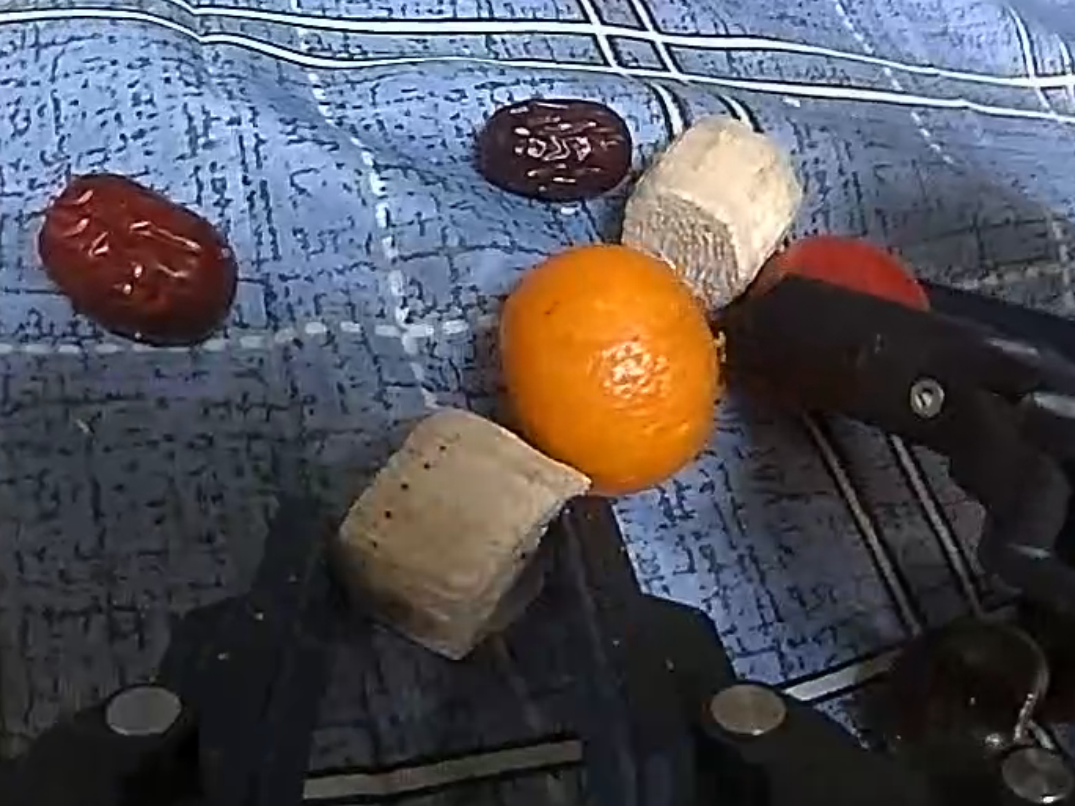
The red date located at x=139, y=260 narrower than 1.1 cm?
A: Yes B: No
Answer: B
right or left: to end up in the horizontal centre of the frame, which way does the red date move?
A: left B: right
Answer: B
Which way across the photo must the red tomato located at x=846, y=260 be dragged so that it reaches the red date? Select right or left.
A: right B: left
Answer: B
